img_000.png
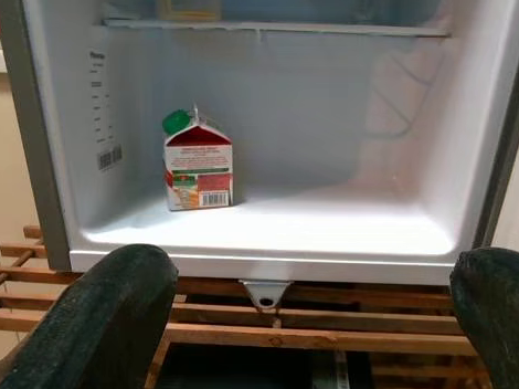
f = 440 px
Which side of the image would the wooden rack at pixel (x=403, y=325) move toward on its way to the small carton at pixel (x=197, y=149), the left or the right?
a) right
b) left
b
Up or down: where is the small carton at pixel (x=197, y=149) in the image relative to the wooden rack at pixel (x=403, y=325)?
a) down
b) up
b
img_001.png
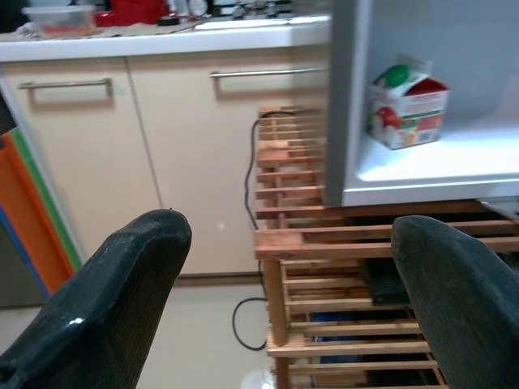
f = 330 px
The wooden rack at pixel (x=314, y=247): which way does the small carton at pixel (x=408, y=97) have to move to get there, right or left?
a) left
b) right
a
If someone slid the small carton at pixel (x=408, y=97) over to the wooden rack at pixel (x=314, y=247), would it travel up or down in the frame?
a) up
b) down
b
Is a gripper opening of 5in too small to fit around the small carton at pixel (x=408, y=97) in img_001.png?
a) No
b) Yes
a
